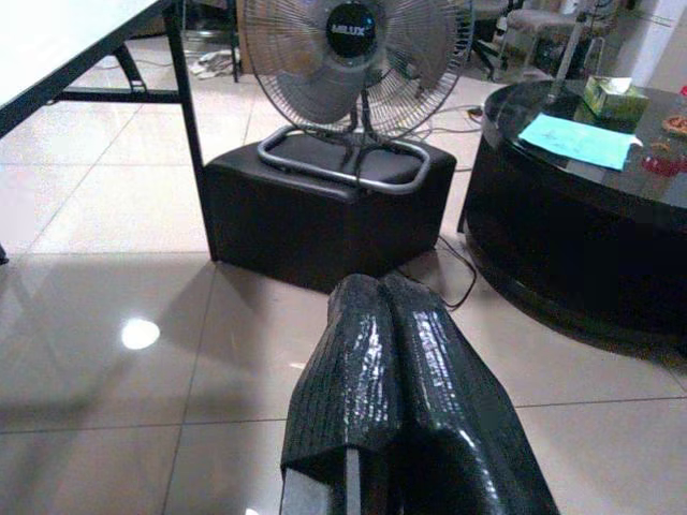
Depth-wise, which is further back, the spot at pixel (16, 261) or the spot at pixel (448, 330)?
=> The spot at pixel (16, 261).
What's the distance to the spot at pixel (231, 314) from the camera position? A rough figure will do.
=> About 1039 millimetres.
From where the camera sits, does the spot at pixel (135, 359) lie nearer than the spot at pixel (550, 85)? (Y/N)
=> Y.
